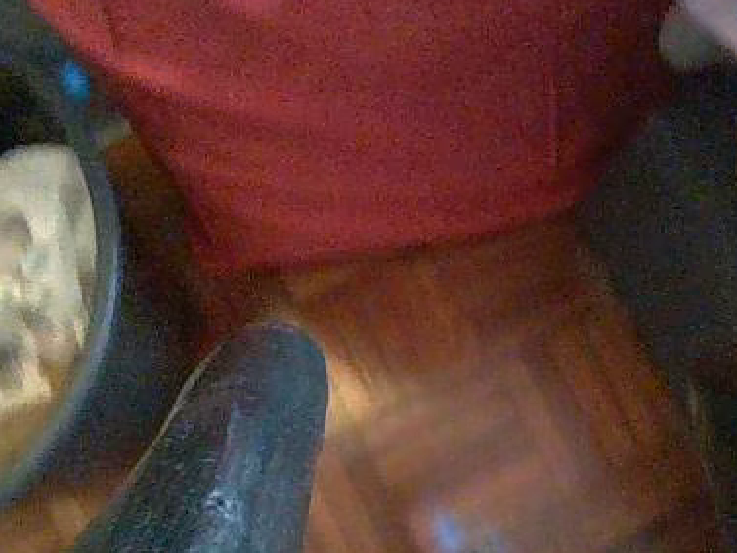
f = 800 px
Q1. I want to know how far the wooden floor @ [489, 483] is from the camera.
A1. 64.7 cm.

Q2. The spot at [259, 411] and the spot at [509, 77]: which is further from the camera?
A2. The spot at [509, 77].

Q3. Say whether the spot at [264, 356] is located less than 20 cm from the camera that shot this. Reply YES or NO.
A3. YES.

Q4. Between the wooden floor @ [489, 483] and the spot at [173, 503], what's the distance?
A4. 61.4 cm.

Q5. Compare the depth of the spot at [472, 32] and the spot at [173, 503]; which is closer to the camera?
A5. The spot at [173, 503].

